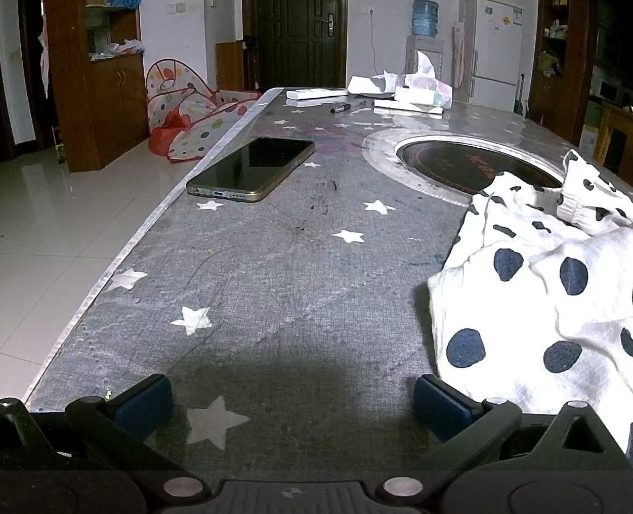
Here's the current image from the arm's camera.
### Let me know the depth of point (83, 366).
0.154 meters.

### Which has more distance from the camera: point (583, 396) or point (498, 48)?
It's point (498, 48).

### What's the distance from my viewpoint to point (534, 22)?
About 2.882 meters.

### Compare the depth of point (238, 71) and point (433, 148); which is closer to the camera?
Point (433, 148) is in front.

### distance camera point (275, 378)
Approximately 0.158 meters.

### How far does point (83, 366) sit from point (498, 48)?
Best guess: 3.761 meters.

